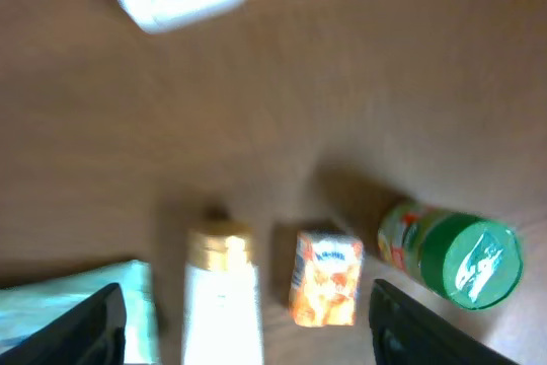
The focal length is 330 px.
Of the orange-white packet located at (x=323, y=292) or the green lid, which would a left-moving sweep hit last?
The orange-white packet.
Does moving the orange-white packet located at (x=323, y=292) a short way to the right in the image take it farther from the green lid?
No.
